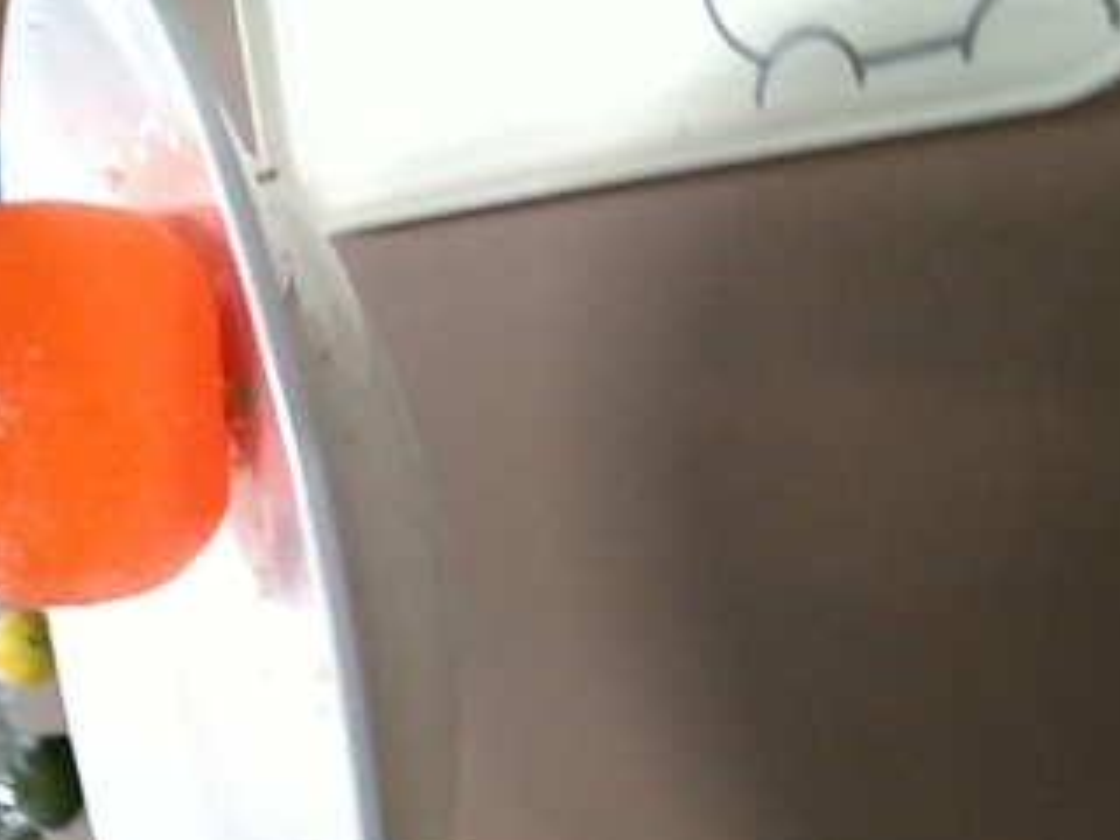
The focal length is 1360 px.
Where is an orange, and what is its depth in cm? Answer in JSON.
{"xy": [50, 383], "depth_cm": 20.4}
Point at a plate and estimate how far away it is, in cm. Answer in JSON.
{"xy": [253, 705], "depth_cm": 24.9}
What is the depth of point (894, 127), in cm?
24.8
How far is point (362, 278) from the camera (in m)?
0.47
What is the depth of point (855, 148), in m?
0.26
